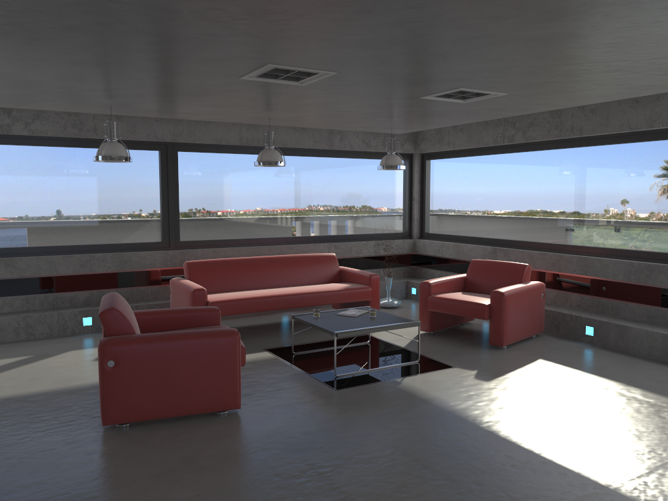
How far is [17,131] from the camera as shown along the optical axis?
7.00m

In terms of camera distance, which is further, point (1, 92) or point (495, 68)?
point (1, 92)

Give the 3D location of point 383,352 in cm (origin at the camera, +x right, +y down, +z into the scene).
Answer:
(54, 113, 638)

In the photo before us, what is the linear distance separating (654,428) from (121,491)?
12.2 ft

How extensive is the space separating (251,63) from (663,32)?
2572mm

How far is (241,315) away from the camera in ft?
27.2

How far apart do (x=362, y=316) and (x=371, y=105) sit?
222 centimetres

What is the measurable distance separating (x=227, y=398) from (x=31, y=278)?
13.3ft

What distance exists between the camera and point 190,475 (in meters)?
3.57

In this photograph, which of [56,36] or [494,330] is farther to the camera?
[494,330]

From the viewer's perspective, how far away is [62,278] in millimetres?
7378

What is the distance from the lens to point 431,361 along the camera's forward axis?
6029 millimetres

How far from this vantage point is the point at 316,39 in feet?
11.3

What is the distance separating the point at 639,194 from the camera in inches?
266

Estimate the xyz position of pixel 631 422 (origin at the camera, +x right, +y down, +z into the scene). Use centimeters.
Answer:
(227, 131, 440)

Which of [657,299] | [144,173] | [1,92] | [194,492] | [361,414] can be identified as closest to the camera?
[194,492]

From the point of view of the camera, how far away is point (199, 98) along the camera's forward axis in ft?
18.0

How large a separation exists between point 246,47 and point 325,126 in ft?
13.6

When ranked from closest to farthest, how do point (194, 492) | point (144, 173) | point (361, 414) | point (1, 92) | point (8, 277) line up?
point (194, 492) → point (361, 414) → point (1, 92) → point (8, 277) → point (144, 173)

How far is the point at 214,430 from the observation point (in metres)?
4.24

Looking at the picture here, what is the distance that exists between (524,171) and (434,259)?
222 centimetres

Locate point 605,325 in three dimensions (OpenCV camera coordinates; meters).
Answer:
(3.09, 0.85, 6.57)
